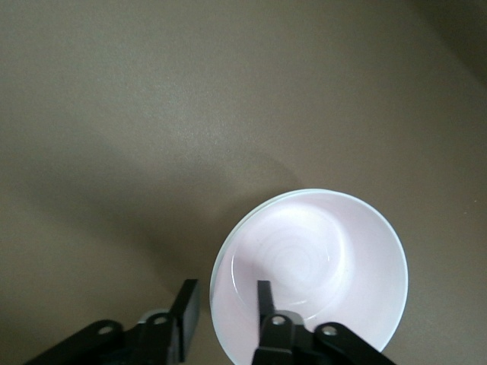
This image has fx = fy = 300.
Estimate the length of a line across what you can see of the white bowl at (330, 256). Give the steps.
Actual size ≈ 12.1 cm
Opposite edges: (211, 283), (405, 263)
Apparent size = √((405 - 211)² + (283 - 263)²) = 195 px
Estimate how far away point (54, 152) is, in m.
0.182
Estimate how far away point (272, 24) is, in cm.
19.9
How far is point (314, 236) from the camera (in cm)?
20.6
